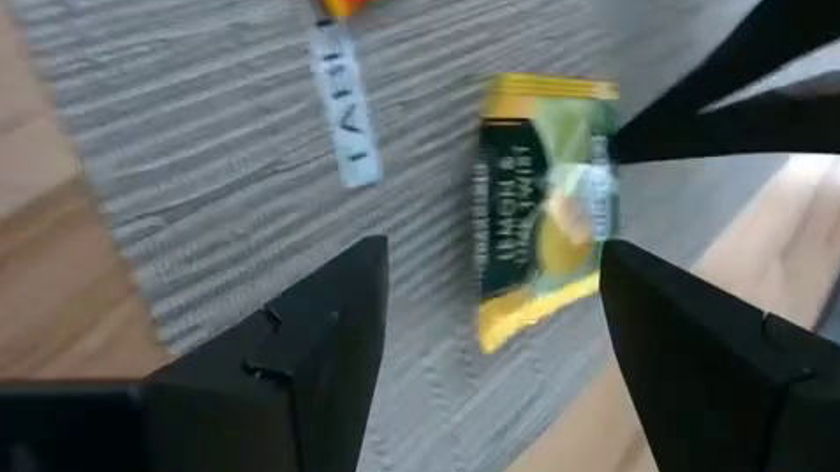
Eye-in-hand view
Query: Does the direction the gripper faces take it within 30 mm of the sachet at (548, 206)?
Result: Yes
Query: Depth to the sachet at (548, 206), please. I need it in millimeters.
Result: Roughly 152 mm
